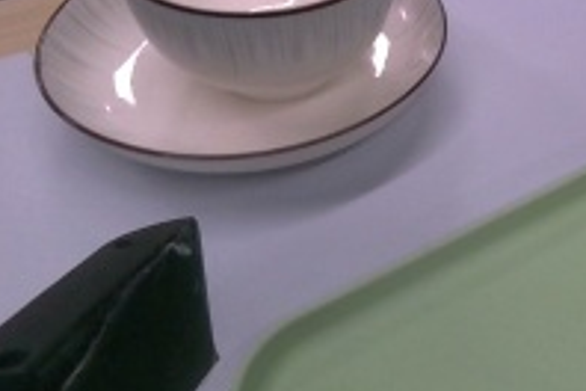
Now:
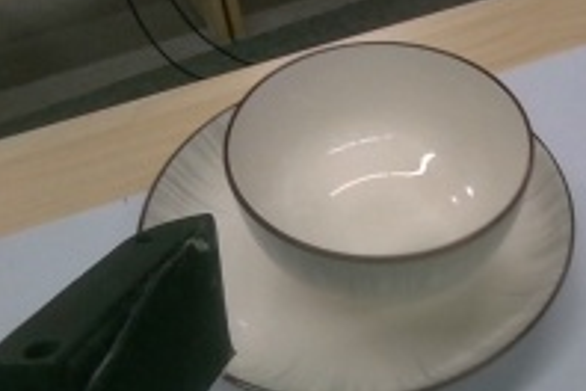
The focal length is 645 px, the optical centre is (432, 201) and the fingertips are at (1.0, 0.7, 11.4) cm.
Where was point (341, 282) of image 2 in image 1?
[222, 52]
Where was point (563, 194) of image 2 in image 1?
[437, 7]
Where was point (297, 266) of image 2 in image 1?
[181, 36]
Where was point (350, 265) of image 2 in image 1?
[225, 23]
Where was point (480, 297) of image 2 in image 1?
[364, 96]
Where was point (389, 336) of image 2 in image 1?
[281, 128]
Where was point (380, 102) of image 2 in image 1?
out of view
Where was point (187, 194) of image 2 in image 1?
[91, 32]
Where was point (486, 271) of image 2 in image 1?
[370, 80]
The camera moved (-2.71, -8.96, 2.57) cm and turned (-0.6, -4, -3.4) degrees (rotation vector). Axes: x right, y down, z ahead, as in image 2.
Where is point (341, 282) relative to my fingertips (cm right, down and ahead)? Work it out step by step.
In image 1: (222, 52)
Lens distortion: small
Without the rotation = (222, 52) rotated by (0.6, 4, 3.4) degrees = (279, 37)
Disparity in y = 37 - 282 = -245 px
Pixels from centre = 37 - 201 = -164 px
Depth = (focal length * move down - pixels from centre * move ahead) / disparity = (645 * (-8.96) - (-164) * 2.57) / (-245) = (-5779.2 - (-421.48)) / (-245) = -5357.72 / (-245) = 21.9 cm
Right of the camera = (x - centre x) * depth / focal length = (341 - 432) * 21.9 / 645 = -3.1 cm
Down from the camera = (y - centre y) * depth / focal length = (282 - 201) * 21.9 / 645 = 2.8 cm
From the fingertips = (right, down, depth) - fingertips = (-3.1, 2.8, 21.9) - (1.0, 0.7, 11.4) = (-4.1, 2.1, 10.5) cm
Between the fingers? no
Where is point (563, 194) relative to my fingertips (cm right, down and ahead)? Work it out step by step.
In image 1: (437, 7)
Lens distortion: small
Without the rotation = (437, 7) rotated by (0.6, 4, 3.4) degrees = (494, 1)
Disparity in y = 1 - 194 = -193 px
Pixels from centre = 1 - 201 = -200 px
Depth = (focal length * move down - pixels from centre * move ahead) / disparity = (645 * (-8.96) - (-200) * 2.57) / (-193) = (-5779.2 - (-514)) / (-193) = -5265.2 / (-193) = 27.3 cm
Right of the camera = (x - centre x) * depth / focal length = (563 - 432) * 27.3 / 645 = 5.5 cm
Down from the camera = (y - centre y) * depth / focal length = (194 - 201) * 27.3 / 645 = -0.3 cm
From the fingertips = (right, down, depth) - fingertips = (5.5, -0.3, 27.3) - (1.0, 0.7, 11.4) = (4.5, -1.0, 15.9) cm
Between the fingers? no
